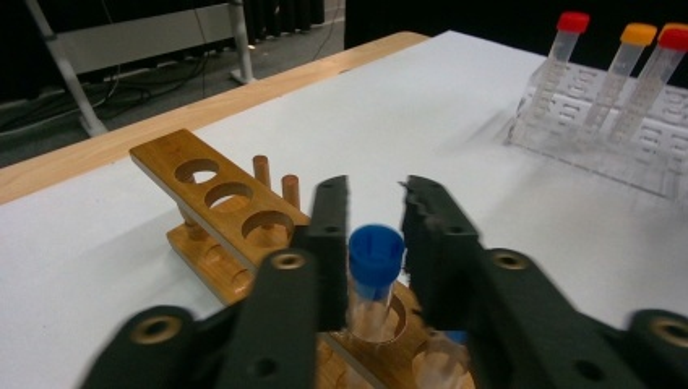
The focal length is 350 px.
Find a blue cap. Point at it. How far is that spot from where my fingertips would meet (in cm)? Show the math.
Where the fingertips would meet: at (373, 218), depth ≈ 11.4 cm
Blue cap: at (375, 242), depth ≈ 9.3 cm
Forward = object depth - fingertip depth = 9.3 - 11.4 = -2.1 cm
Right of the fingertips ≈ -0.1 cm
Down from the fingertips ≈ 0.5 cm
Distance = √(forward² + right² + down²) = √((-2.1)² + (-0.1)² + 0.5²) = 2.2 cm
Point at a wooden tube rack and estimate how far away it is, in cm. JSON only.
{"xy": [239, 222], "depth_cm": 15.7}
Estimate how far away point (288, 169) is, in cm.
32.8
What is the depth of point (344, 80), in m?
0.48
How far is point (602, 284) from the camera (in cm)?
24.1
